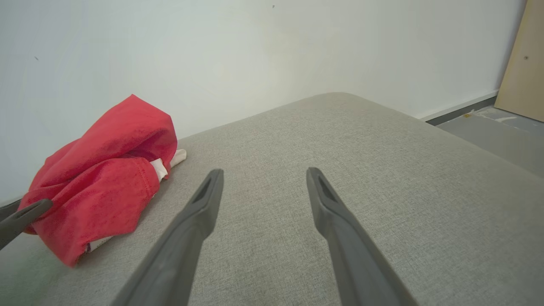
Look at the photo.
Input: How far is the garment from me, looking through this camera?
Output: 224 mm.
Input: What would the garment measure tip to tip?
Output: 203 mm.
